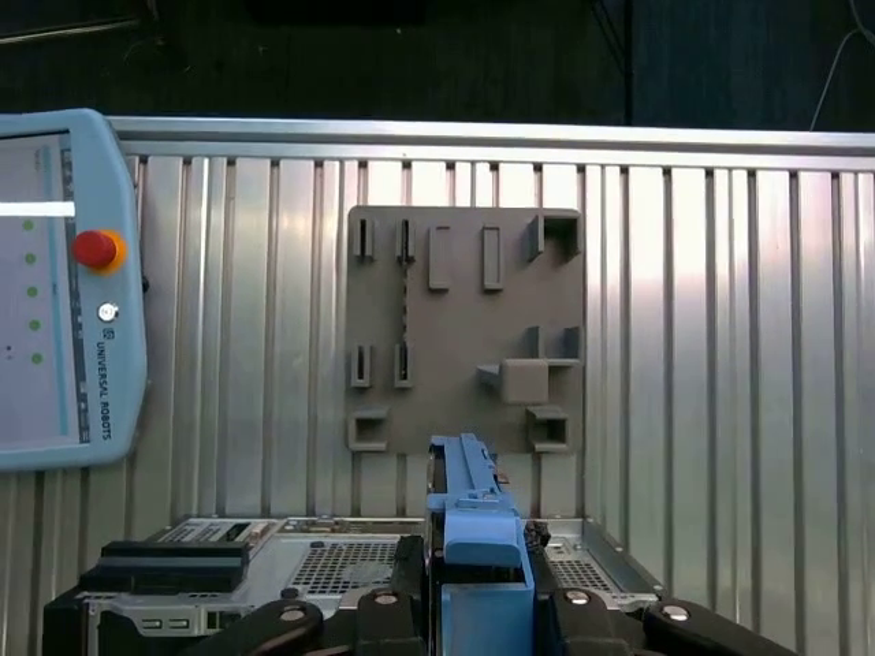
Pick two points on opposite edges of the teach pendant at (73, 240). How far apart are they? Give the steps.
Physical size ≈ 29.3 cm
Edge pixels: (73, 110), (73, 466)
Apparent size = 466 - 110 = 356 px
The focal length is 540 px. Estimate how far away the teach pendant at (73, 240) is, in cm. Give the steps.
Depth = focal length * physical size / apparent size = 540 * 29.3 / 356 = 44.4 cm
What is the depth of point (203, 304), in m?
0.48
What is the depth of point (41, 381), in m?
0.44
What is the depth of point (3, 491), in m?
0.47
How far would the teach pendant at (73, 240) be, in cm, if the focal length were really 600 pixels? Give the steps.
Depth = focal length * physical size / apparent size = 600 * 29.3 / 356 = 49.4 cm
